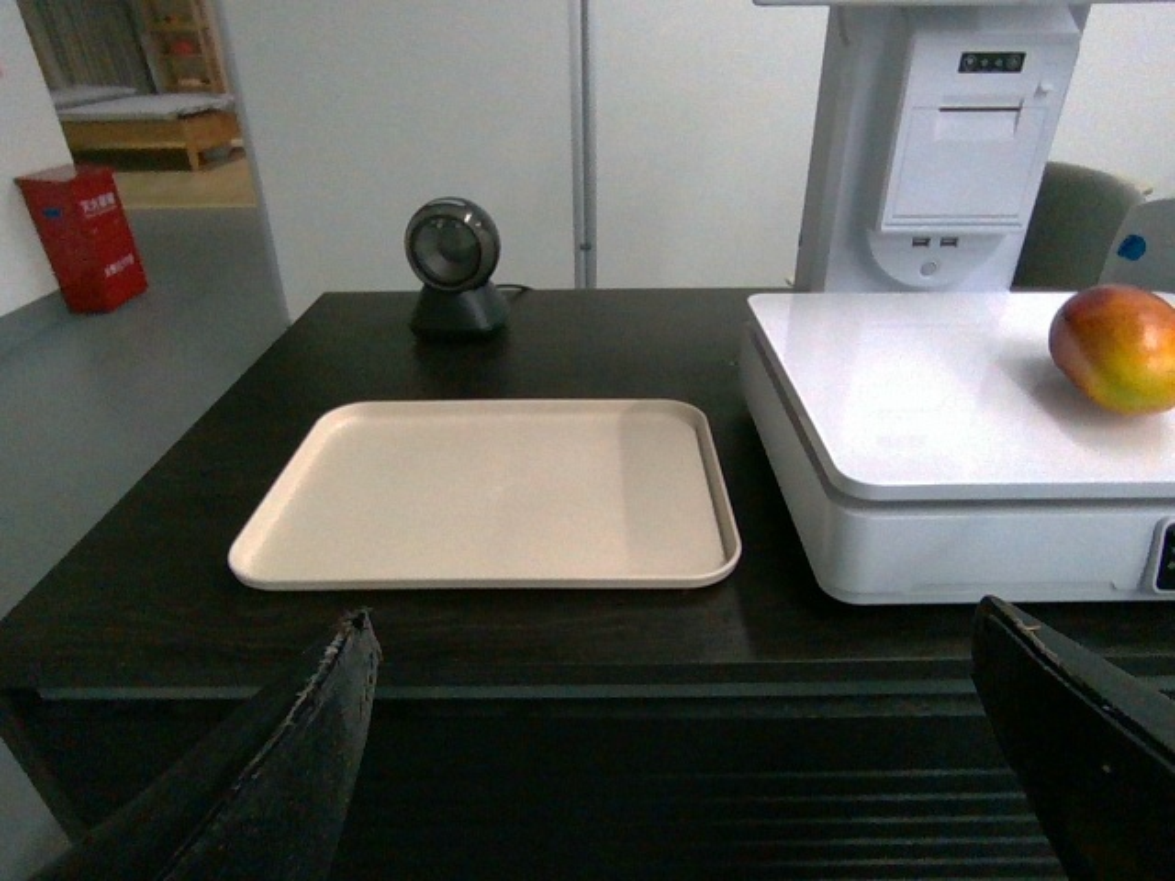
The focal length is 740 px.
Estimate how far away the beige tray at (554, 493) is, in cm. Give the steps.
True span ≈ 30.4 cm
Edges: (266, 496), (725, 492)
Apparent span = √((725 - 266)² + (496 - 492)²) = 459 px
Distance from the camera = focal length × true span / apparent span = 740 × 30.4 / 459 = 49.0 cm
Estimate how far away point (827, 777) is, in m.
0.408
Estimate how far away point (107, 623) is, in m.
0.403
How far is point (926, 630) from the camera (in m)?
0.393
